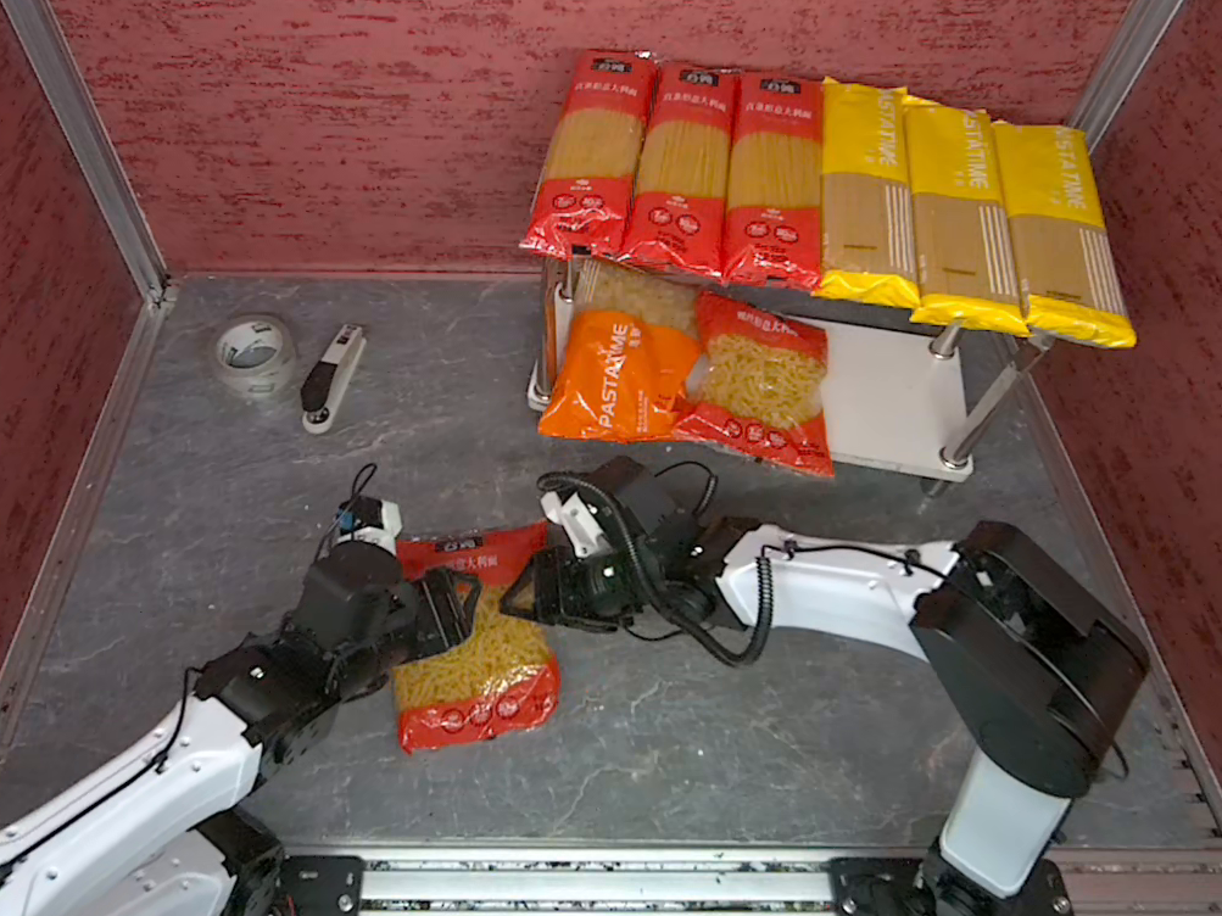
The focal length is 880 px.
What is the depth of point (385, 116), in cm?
105.7
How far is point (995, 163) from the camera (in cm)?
83.0
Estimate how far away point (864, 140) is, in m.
0.839
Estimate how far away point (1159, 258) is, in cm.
95.6
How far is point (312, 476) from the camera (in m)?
1.037
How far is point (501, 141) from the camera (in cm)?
107.7
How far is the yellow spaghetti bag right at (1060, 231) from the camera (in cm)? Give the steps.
Edges: (1015, 238), (1104, 224)
True size ≈ 8.0 cm
Size in the image = √((1104 − 1015)² + (238 − 224)²) = 90 px
Depth = focal length × true size ÷ size in the image = 880 × 8.0 ÷ 90 = 78.2 cm
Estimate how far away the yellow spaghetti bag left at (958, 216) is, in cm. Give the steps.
Edges: (908, 220), (1007, 213)
True size ≈ 8.6 cm
Size in the image = √((1007 − 908)² + (220 − 213)²) = 99 px
Depth = focal length × true size ÷ size in the image = 880 × 8.6 ÷ 99 = 76.4 cm
